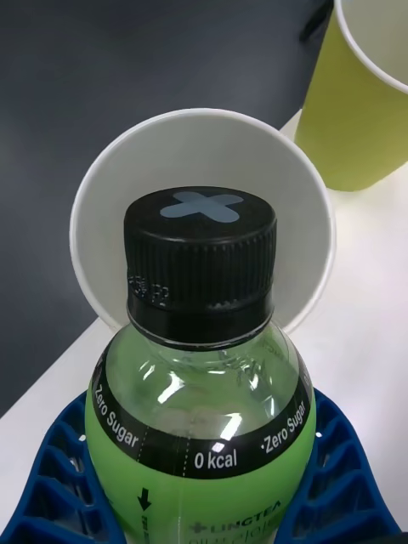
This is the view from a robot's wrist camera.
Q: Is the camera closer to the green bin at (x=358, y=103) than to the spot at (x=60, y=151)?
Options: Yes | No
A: Yes
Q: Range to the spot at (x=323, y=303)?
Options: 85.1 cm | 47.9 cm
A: 47.9 cm
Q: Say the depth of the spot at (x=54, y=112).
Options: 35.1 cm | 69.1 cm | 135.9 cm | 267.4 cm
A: 135.9 cm
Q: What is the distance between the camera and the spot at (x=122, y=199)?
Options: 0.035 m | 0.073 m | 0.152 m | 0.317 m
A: 0.317 m
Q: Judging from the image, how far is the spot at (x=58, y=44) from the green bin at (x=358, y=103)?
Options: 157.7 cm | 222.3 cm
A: 157.7 cm
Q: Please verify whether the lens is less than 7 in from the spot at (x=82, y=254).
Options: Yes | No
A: No
